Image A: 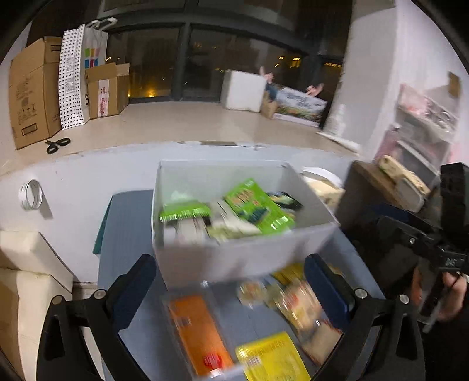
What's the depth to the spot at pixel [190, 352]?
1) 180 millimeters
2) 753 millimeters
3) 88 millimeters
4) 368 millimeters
1)
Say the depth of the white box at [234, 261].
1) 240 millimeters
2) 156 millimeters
1)
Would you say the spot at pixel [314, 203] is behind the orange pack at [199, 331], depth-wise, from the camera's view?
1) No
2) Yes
2)
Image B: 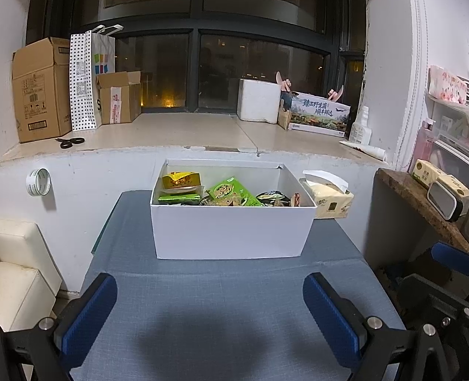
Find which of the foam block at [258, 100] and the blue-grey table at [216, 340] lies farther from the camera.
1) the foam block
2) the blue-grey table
1)
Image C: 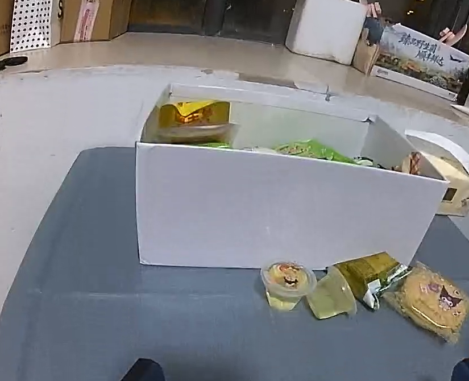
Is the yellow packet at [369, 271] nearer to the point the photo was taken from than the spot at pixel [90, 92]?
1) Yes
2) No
1)
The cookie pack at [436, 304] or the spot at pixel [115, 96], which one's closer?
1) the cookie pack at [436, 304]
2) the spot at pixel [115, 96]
1)
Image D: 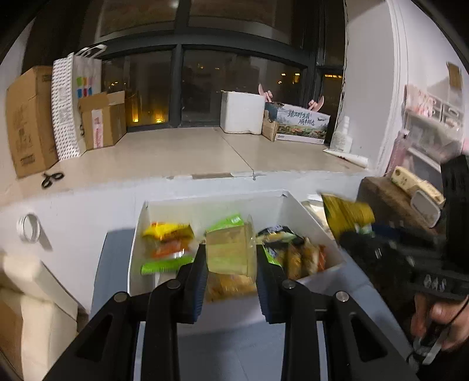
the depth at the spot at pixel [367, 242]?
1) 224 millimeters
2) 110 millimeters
2)
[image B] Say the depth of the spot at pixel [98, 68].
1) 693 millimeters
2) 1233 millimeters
1)
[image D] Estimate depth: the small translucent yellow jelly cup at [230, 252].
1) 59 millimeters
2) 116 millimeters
2)
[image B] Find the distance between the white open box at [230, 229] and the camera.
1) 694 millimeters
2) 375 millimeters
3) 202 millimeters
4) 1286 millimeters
2)
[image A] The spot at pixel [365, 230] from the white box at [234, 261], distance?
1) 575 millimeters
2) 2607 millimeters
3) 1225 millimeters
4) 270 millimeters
3)
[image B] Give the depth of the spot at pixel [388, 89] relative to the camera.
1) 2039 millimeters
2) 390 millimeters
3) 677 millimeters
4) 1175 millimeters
3)
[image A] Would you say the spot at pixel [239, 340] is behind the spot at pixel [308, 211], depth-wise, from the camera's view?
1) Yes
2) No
2)
